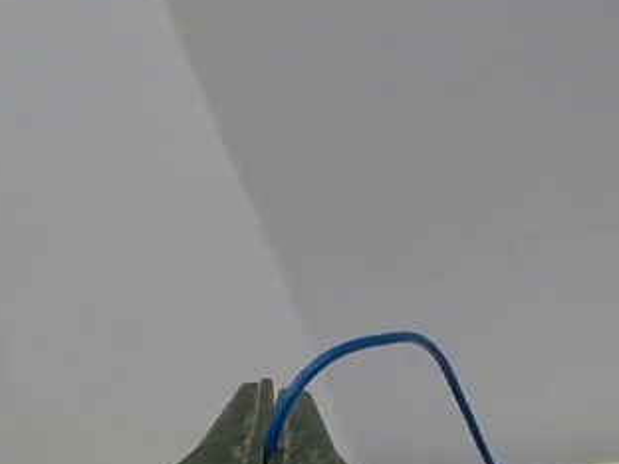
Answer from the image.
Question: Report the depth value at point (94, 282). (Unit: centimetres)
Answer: 50.6 cm

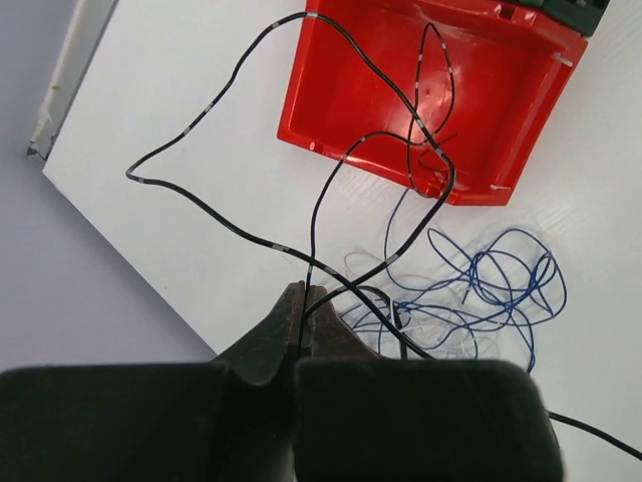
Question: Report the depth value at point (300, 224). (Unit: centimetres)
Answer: 40.3 cm

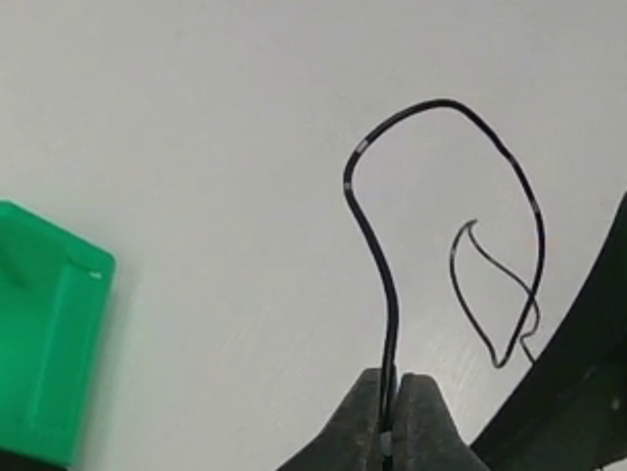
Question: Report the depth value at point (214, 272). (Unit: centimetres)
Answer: 49.4 cm

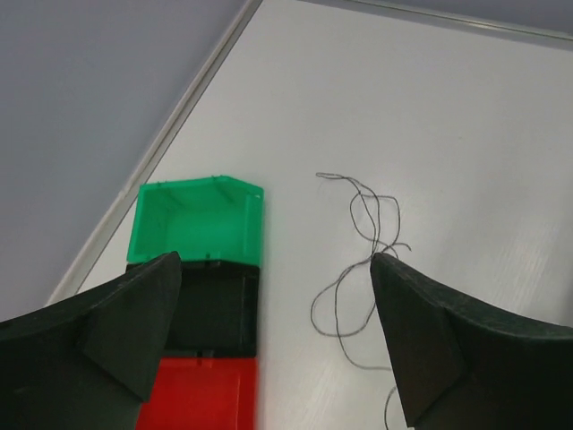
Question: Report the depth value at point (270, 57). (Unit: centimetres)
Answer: 65.5 cm

